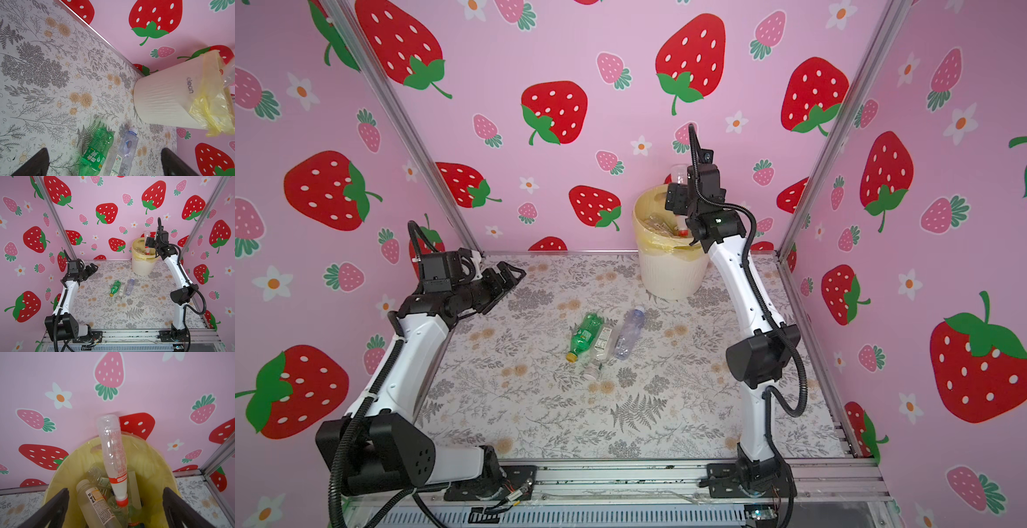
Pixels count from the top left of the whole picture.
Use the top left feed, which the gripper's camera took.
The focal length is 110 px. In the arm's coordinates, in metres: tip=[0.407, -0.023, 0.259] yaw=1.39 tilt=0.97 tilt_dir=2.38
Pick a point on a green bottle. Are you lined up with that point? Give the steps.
Green bottle: at (97, 151)
Where the gripper would land if it went straight down: (39, 136)
Error right in the picture ≈ 0.135 m
Error up in the picture ≈ -0.040 m
Picture right, in the arm's axes = (cos(yaw), sin(yaw)) = (cos(1.39), sin(1.39)) = (0.180, 0.984)
Picture up, in the arm's axes = (-sin(yaw), cos(yaw)) = (-0.984, 0.180)
Move = error right × picture right + error up × picture up = 0.135 × (0.180, 0.984) + (-0.040) × (-0.984, 0.180) = (0.064, 0.126) m
New position = tip + move = (0.407, -0.023) + (0.064, 0.126) = (0.471, 0.103) m
Distance to move = √(0.064² + 0.126²) = 0.141 m
Lined up (within 0.02 m)? 0.141 ≥ 0.02, so no
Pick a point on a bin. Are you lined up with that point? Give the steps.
Bin: at (159, 101)
Where the gripper would land if it went straight down: (39, 136)
Error right in the picture ≈ 0.368 m
Error up in the picture ≈ 0.104 m
Picture right, in the arm's axes = (cos(yaw), sin(yaw)) = (cos(1.39), sin(1.39)) = (0.180, 0.984)
Picture up, in the arm's axes = (-sin(yaw), cos(yaw)) = (-0.984, 0.180)
Move = error right × picture right + error up × picture up = 0.368 × (0.180, 0.984) + 0.104 × (-0.984, 0.180) = (-0.036, 0.381) m
New position = tip + move = (0.407, -0.023) + (-0.036, 0.381) = (0.371, 0.358) m
Distance to move = √((-0.036)² + 0.381²) = 0.383 m
Lined up (within 0.02 m)? 0.383 ≥ 0.02, so no
